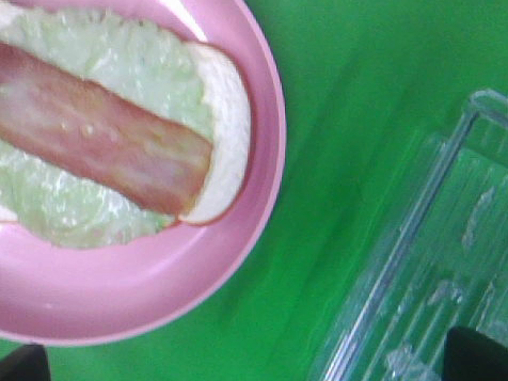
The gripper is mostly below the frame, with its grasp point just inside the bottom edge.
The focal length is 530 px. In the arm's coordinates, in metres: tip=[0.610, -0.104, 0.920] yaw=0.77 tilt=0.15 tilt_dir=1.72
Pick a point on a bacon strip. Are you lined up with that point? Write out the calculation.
Bacon strip: pixel (62, 117)
Where the gripper would land: (206, 221)
Error right in the image ~ -0.068 m
Error up in the image ~ 0.051 m
Image right, in the arm's axes = (cos(yaw), sin(yaw)) = (cos(0.77), sin(0.77)) = (0.718, 0.696)
Image up, in the arm's axes = (-sin(yaw), cos(yaw)) = (-0.696, 0.718)
Move = error right * image right + error up * image up = -0.068 * (0.718, 0.696) + 0.051 * (-0.696, 0.718) = (-0.084, -0.011) m
New position = tip + move = (0.610, -0.104) + (-0.084, -0.011) = (0.526, -0.115) m
Length of the move = sqrt((-0.084)**2 + (-0.011)**2) = 0.085 m
Lined up (within 0.02 m)? 0.085 >= 0.02, so no
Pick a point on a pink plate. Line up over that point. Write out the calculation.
Pink plate: pixel (19, 288)
Where the gripper would land: (206, 221)
Error right in the image ~ -0.096 m
Error up in the image ~ -0.035 m
Image right, in the arm's axes = (cos(yaw), sin(yaw)) = (cos(0.77), sin(0.77)) = (0.718, 0.696)
Image up, in the arm's axes = (-sin(yaw), cos(yaw)) = (-0.696, 0.718)
Move = error right * image right + error up * image up = -0.096 * (0.718, 0.696) + (-0.035) * (-0.696, 0.718) = (-0.045, -0.092) m
New position = tip + move = (0.610, -0.104) + (-0.045, -0.092) = (0.565, -0.196) m
Length of the move = sqrt((-0.045)**2 + (-0.092)**2) = 0.102 m
Already lined up (within 0.02 m)? 0.102 >= 0.02, so no
